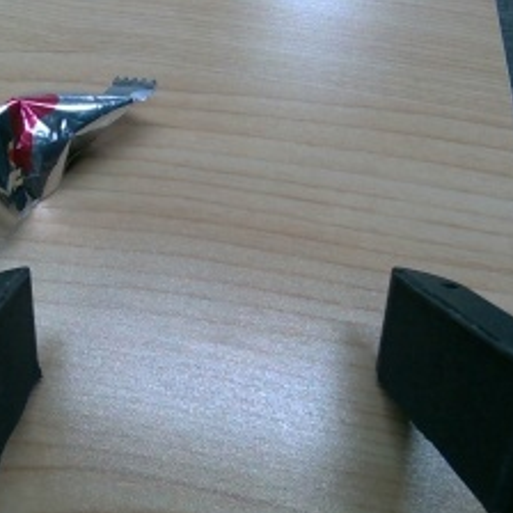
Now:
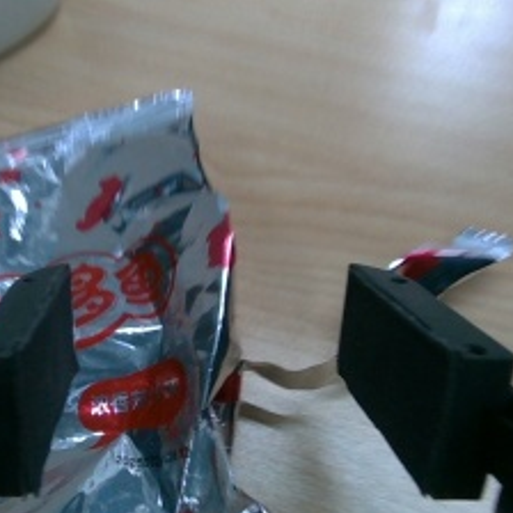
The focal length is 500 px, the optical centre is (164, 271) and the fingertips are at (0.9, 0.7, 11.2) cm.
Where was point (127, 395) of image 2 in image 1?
out of view
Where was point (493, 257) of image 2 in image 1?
[131, 100]
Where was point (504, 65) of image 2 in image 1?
out of view
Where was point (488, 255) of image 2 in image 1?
[125, 97]
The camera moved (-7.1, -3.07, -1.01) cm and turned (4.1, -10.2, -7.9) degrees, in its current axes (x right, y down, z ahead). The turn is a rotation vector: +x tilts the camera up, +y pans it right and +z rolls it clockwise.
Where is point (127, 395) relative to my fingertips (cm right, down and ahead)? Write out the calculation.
In image 1: out of view, so can't triangulate
Depth ≈ 12.3 cm
Right of the camera = (x - centre x) · depth / focal length = (127 - 164) · 12.3 / 500 = -0.9 cm
Down from the camera = (y - centre y) · depth / focal length = (395 - 271) · 12.3 / 500 = 3.1 cm
From the fingertips = (right, down, depth) - fingertips = (-0.9, 3.1, 12.3) - (0.9, 0.7, 11.2) = (-1.8, 2.4, 1.1) cm
Between the fingers? no
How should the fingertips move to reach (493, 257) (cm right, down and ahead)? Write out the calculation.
In image 1: (131, 100)
Lens distortion: small
Corrected for the turn = (131, 100) rotated by (-4.1, 10.2, 7.9) degrees = (241, 141)
Parallax in x = 241 - 493 = -252 px
Pixels from centre = 241 - 164 = 77 px
Depth = (focal length · move right - pixels from centre · move ahead) / parallax = (500 · (-7.1) - 77 · (-1.01)) / (-252) = (-3550 - (-77.77)) / (-252) = -3472.23 / (-252) = 13.8 cm
Right of the camera = (x - centre x) · depth / focal length = (493 - 164) · 13.8 / 500 = 9.1 cm
Down from the camera = (y - centre y) · depth / focal length = (257 - 271) · 13.8 / 500 = -0.4 cm
From the fingertips = (right, down, depth) - fingertips = (9.1, -0.4, 13.8) - (0.9, 0.7, 11.2) = (8.2, -1.1, 2.6) cm
Between the fingers? no
